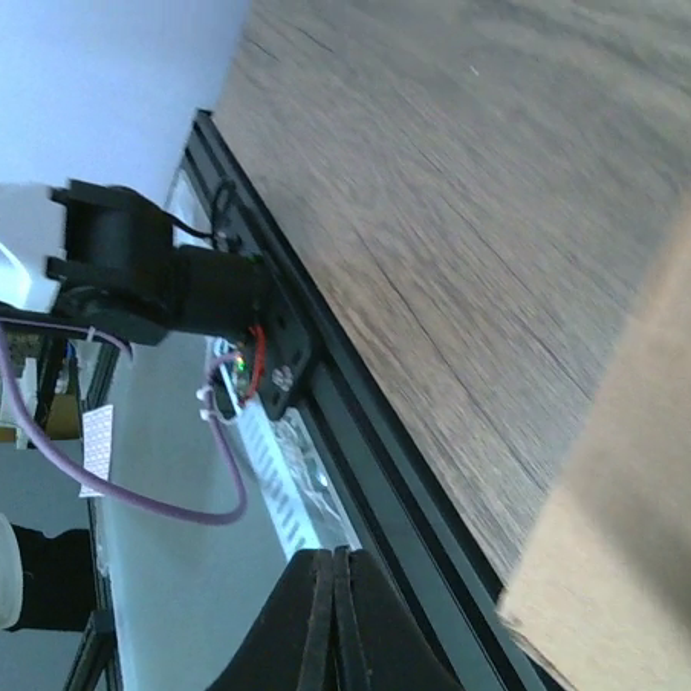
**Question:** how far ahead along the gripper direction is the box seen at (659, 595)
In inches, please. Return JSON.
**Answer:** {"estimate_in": 2.7}

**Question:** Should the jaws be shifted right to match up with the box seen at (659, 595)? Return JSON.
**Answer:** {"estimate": true}

